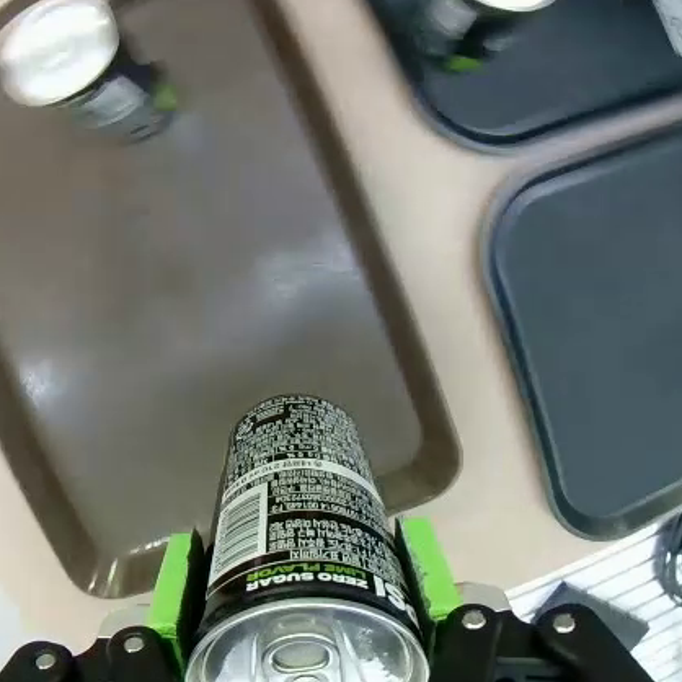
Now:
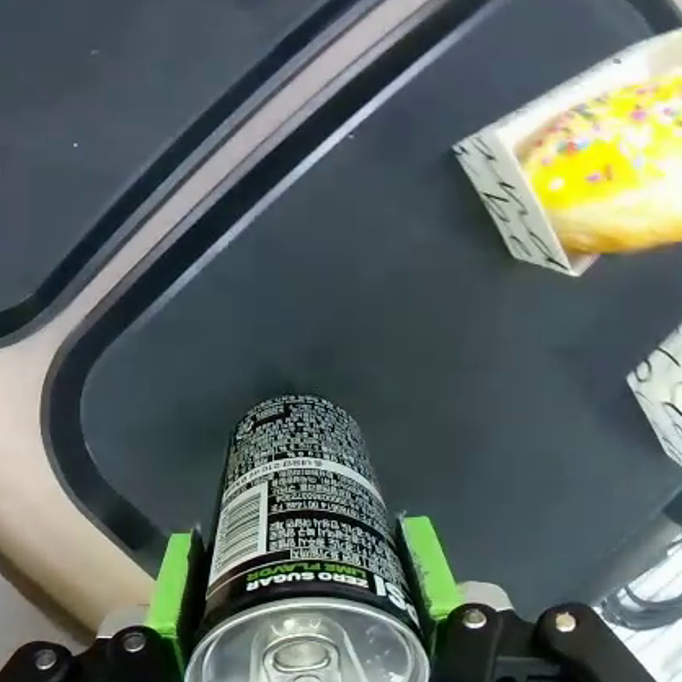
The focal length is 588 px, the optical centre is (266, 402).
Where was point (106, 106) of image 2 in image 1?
[577, 60]
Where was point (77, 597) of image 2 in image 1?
[417, 366]
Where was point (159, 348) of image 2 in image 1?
[562, 205]
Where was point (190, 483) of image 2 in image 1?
[545, 300]
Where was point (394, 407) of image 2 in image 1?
[666, 299]
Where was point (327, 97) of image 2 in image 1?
[680, 118]
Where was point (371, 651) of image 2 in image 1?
moved
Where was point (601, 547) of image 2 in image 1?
out of view
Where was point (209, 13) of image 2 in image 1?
[638, 45]
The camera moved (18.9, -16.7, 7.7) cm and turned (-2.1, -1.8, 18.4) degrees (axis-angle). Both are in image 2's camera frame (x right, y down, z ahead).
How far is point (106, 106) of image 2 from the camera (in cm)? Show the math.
Same point in image 1: (577, 60)
Lens distortion: too large to triangulate
Depth ≈ 20.5 cm
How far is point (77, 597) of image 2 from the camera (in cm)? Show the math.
Same point in image 1: (417, 366)
Lens distortion: too large to triangulate
Depth ≈ 28.1 cm
